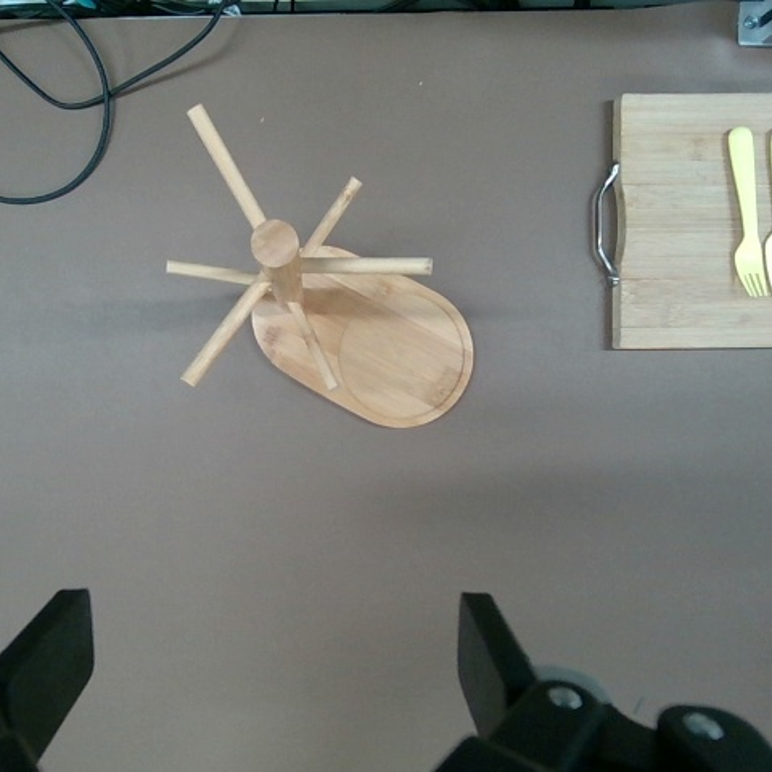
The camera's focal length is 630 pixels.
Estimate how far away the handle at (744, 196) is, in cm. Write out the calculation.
Physical size: about 10.1 cm
Edge pixels: (739, 127), (747, 236)
Size in the image = sqrt((747 - 739)^2 + (236 - 127)^2) = 109 px
Depth = focal length * physical size / size in the image = 630 * 10.1 / 109 = 58.4 cm
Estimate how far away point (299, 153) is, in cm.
59.7
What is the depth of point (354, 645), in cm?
61.7
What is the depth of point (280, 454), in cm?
60.9
